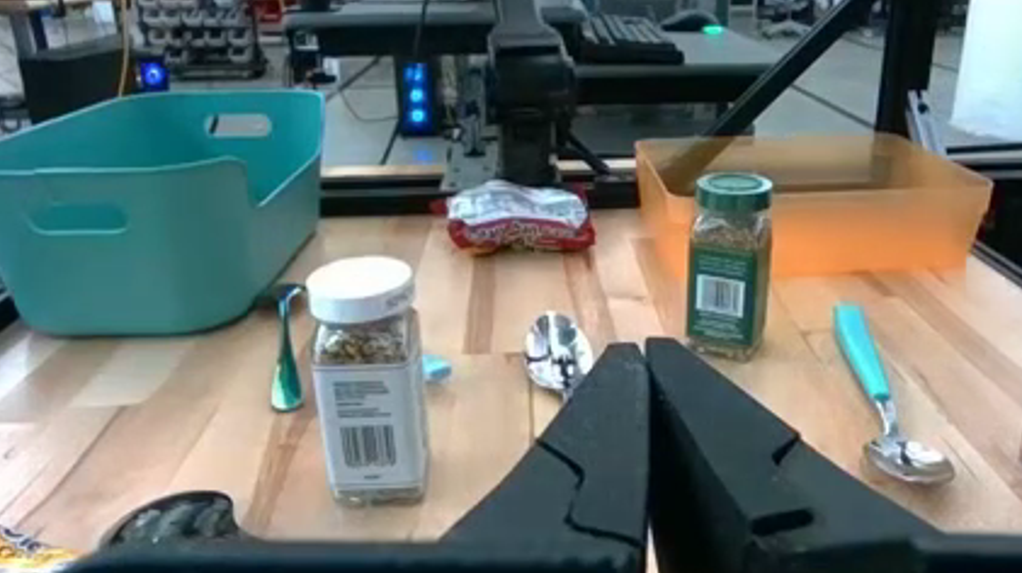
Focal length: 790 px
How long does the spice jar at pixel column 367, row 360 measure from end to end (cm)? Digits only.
11.3

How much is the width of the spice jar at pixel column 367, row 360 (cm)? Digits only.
4.7

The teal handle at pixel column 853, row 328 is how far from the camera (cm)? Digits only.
48.6

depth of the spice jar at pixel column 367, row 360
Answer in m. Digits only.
0.334

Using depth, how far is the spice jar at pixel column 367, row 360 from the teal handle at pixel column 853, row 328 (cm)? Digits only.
30.2

